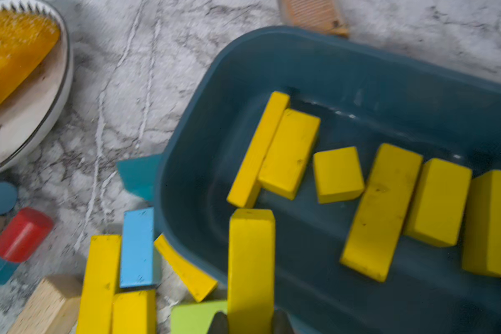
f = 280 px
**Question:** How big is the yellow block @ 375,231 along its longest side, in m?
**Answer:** 0.089

